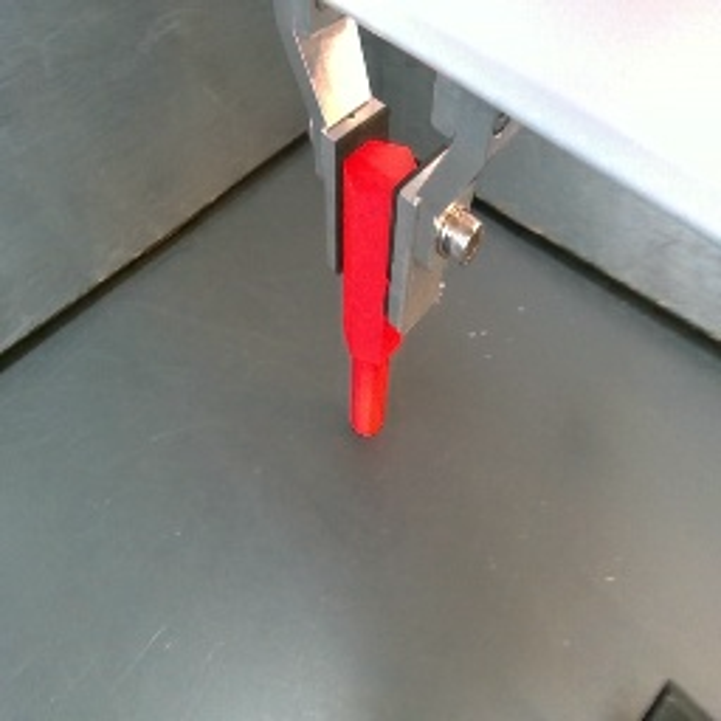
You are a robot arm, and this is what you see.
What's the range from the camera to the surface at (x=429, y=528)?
7.0 inches

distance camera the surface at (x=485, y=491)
7.3 inches

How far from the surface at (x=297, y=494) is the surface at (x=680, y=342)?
7.9 inches

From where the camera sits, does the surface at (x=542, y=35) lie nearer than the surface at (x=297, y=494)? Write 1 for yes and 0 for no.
1

